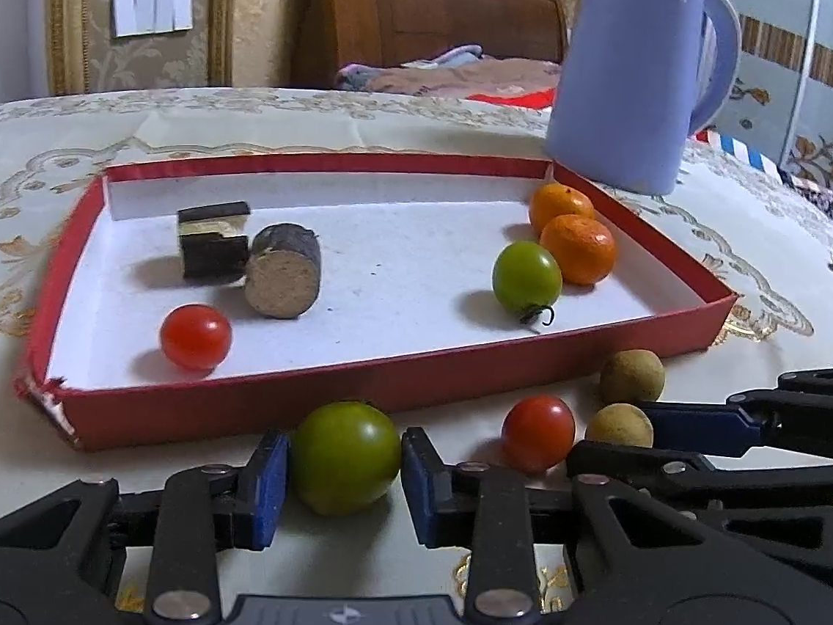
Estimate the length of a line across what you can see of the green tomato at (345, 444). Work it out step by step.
True size ≈ 3.1 cm
Opposite edges: (345, 402), (345, 514)
Size in pixels = 514 − 402 = 112 px
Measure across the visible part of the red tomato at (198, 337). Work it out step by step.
True size ≈ 2.7 cm
Opposite edges: (160, 337), (232, 337)
Size in pixels = 232 − 160 = 72 px
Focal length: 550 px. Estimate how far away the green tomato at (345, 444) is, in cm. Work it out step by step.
Depth = focal length × true size / size in pixels = 550 × 3.1 / 112 = 15.2 cm
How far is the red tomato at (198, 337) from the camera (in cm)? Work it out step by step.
Depth = focal length × true size / size in pixels = 550 × 2.7 / 72 = 20.6 cm
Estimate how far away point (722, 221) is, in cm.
43.2
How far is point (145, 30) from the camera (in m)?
0.874
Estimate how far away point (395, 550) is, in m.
0.149
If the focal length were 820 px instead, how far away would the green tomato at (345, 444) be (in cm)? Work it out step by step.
Depth = focal length × true size / size in pixels = 820 × 3.1 / 112 = 22.7 cm
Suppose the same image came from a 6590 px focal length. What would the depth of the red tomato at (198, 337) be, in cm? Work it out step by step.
Depth = focal length × true size / size in pixels = 6590 × 2.7 / 72 = 247.1 cm
